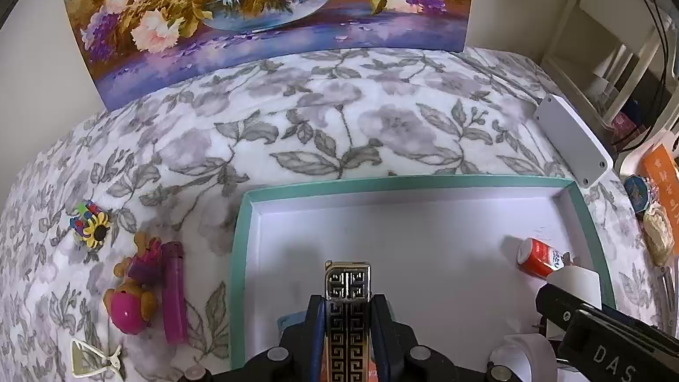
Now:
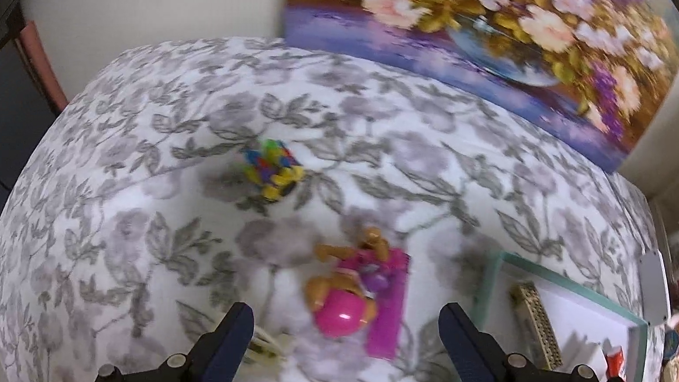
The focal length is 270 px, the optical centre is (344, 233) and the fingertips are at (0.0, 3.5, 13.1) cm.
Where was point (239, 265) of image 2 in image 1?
[91, 304]
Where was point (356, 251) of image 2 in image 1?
[130, 258]
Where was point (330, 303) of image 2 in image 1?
[113, 307]
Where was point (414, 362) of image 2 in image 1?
[209, 338]
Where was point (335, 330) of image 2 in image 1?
[130, 328]
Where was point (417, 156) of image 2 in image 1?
[182, 151]
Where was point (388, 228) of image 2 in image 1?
[166, 226]
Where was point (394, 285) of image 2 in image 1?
[167, 273]
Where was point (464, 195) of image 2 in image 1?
[232, 159]
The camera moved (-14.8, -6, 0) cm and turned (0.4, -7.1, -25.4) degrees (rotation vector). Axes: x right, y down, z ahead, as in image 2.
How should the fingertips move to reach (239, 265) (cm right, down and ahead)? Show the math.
In image 1: (91, 304)
Lens distortion: too large to triangulate
Depth ~ 19.4 cm
Right of the camera ~ -7.9 cm
Down from the camera ~ 2.4 cm
Offset = (right, down, depth) - fingertips = (-7.9, 2.4, 19.4) - (0.0, 3.5, 13.1) = (-7.9, -1.1, 6.3) cm
Would closing now pinch that exact spot? no
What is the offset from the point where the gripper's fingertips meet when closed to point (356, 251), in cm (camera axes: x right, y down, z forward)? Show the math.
In image 1: (130, 258)
Lens distortion: too large to triangulate
Depth ~ 18.1 cm
Right of the camera = (x - centre x) * depth / focal length = (356 - 344) * 18.1 / 270 = 0.8 cm
Down from the camera = (y - centre y) * depth / focal length = (251 - 233) * 18.1 / 270 = 1.2 cm
Offset = (right, down, depth) - fingertips = (0.8, 1.2, 18.1) - (0.0, 3.5, 13.1) = (0.8, -2.3, 5.0) cm
Would closing now pinch that exact spot? no
